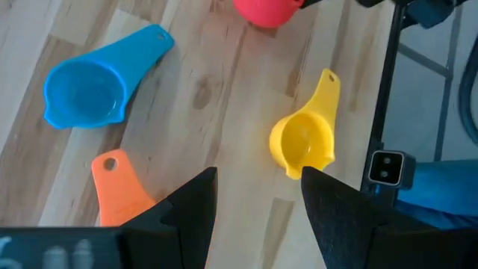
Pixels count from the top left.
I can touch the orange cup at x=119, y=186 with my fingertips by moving 11.0cm to the left, 5.0cm down and 7.4cm forward.
